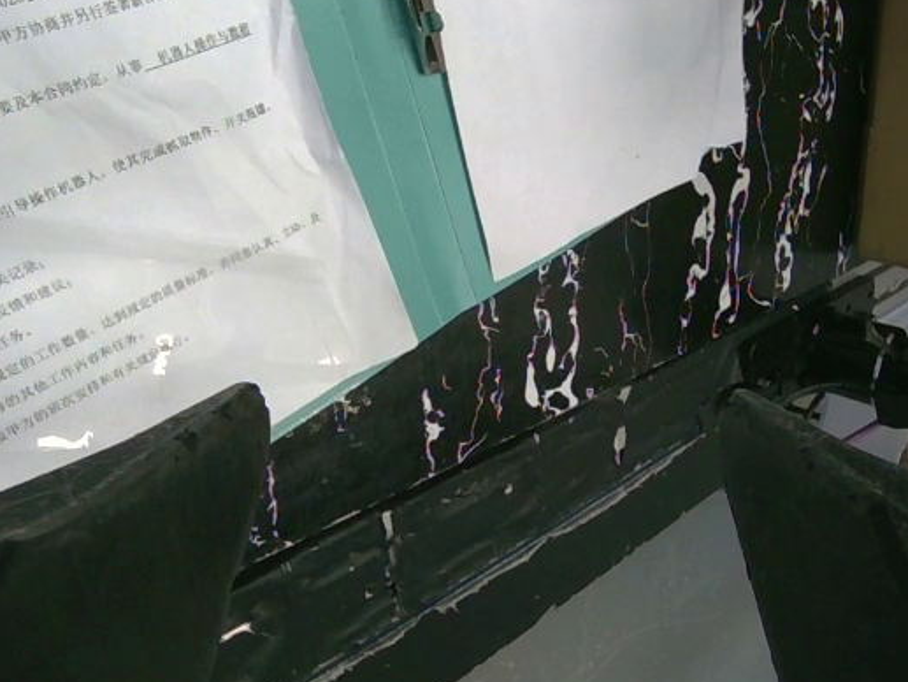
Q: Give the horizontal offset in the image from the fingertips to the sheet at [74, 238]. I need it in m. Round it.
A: 0.13 m left
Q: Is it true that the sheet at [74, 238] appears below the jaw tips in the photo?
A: no
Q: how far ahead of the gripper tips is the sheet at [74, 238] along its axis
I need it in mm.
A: 83 mm
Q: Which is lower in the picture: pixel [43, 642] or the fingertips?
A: pixel [43, 642]
